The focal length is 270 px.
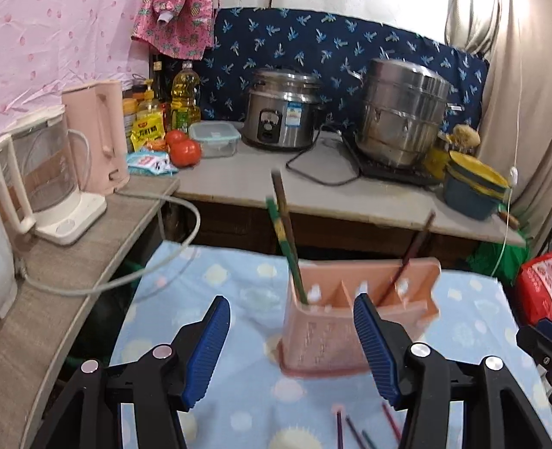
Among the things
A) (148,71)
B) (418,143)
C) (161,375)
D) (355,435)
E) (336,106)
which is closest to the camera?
(161,375)

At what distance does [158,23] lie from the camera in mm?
641

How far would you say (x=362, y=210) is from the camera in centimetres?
59.9

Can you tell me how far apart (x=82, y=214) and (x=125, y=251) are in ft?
0.401

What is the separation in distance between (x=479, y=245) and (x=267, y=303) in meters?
0.827

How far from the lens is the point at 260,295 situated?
0.408 meters

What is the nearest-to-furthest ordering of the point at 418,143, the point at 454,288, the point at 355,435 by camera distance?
the point at 355,435, the point at 454,288, the point at 418,143

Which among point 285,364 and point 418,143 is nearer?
point 285,364

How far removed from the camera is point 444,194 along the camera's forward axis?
0.706m

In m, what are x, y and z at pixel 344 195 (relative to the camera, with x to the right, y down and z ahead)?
(0.171, -0.073, 0.650)

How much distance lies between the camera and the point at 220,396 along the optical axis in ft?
0.876

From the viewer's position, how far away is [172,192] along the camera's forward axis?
0.552 metres

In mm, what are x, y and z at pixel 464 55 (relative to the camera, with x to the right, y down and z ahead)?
(792, -737, 743)

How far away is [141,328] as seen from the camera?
33.0 centimetres

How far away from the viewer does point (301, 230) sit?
747 mm

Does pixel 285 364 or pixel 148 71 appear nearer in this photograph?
pixel 285 364

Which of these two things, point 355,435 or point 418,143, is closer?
point 355,435

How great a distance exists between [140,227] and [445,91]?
33.83 inches

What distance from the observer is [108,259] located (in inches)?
13.75

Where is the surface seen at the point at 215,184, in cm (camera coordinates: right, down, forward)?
(-14.8, -9.8, 63.0)

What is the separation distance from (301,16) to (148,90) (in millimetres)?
630

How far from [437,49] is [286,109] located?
73.5cm

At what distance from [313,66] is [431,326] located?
96.7 centimetres
